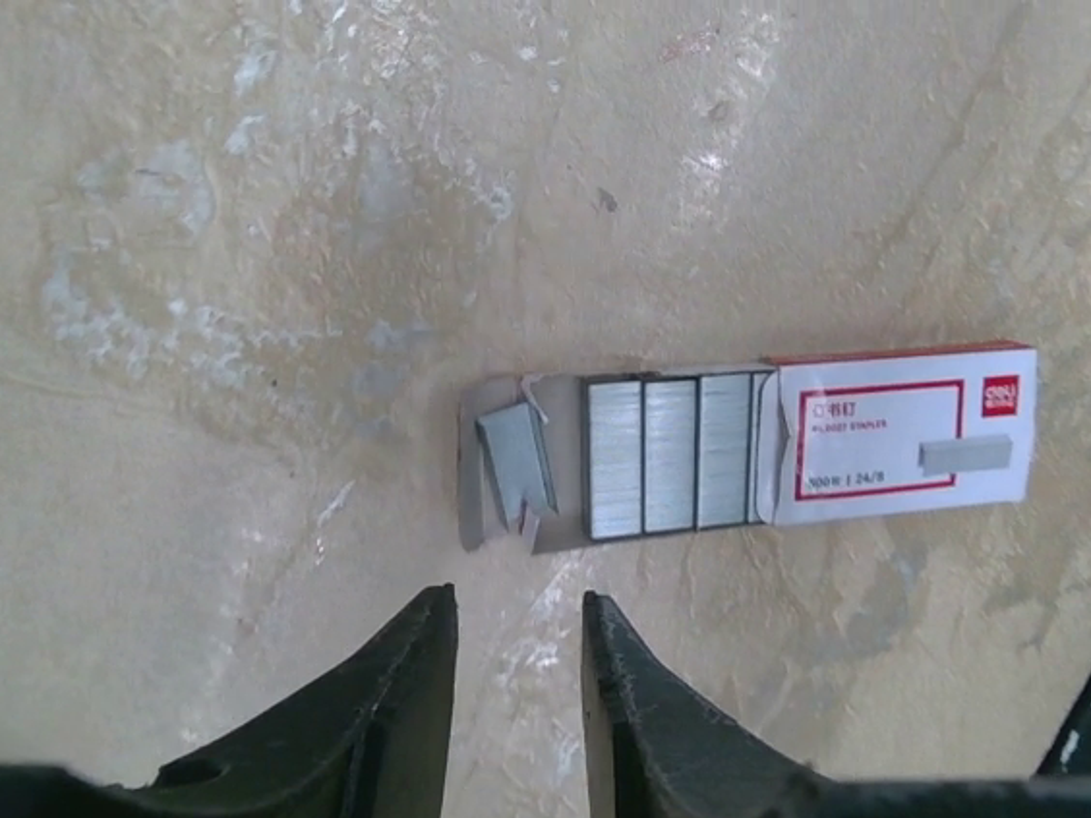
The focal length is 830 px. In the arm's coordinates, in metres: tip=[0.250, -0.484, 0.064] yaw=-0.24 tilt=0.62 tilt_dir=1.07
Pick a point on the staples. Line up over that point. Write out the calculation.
Staples: at (616, 459)
Going straight down, the gripper lands at: (489, 525)
Offset right in the image ≈ 0.029 m
Offset up in the image ≈ 0.017 m
Image right, in the arm's axes = (cos(yaw), sin(yaw)) = (cos(-0.24), sin(-0.24)) = (0.971, -0.238)
Image up, in the arm's axes = (-sin(yaw), cos(yaw)) = (0.238, 0.971)
Move = offset right × image right + offset up × image up = 0.029 × (0.971, -0.238) + 0.017 × (0.238, 0.971) = (0.032, 0.010) m
Target = tip + move = (0.250, -0.484) + (0.032, 0.010) = (0.282, -0.474) m
Distance to move = √(0.032² + 0.010²) = 0.034 m
Lined up before the move (within 0.02 m)? 0.034 ≥ 0.02, so no
